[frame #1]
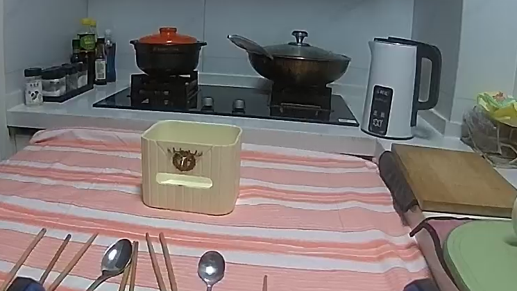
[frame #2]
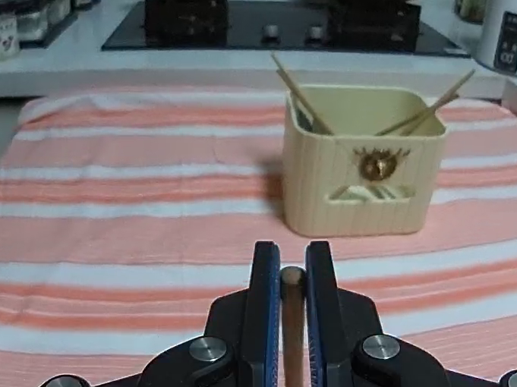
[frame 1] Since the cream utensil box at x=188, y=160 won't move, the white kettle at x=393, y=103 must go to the left in the image to meet it.
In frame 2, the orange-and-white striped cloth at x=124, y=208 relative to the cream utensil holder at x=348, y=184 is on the left.
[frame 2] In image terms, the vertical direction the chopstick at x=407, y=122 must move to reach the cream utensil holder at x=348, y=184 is down.
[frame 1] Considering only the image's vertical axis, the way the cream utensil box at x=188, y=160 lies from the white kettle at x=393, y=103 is down.
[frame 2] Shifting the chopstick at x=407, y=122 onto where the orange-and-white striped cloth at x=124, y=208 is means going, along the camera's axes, 13 in left, 4 in down and 0 in back.
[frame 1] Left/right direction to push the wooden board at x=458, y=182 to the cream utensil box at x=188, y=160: left.
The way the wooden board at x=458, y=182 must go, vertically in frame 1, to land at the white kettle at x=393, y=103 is up.
